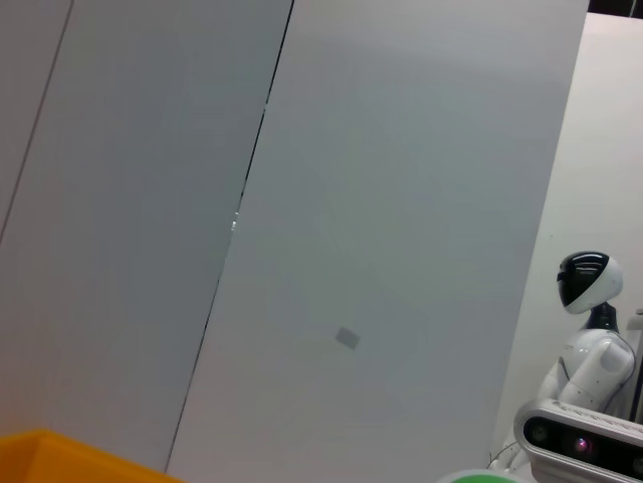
Measured from the camera, point x=300, y=53 is 0.873 m away.
Measured from the camera, point x=574, y=389 is 1.787 m away.
Measured from the camera, point x=413, y=252 is 0.802 m away.
Measured from the camera, point x=102, y=359 is 0.637 m away.
Measured from the camera, point x=622, y=327 is 2.189 m away.
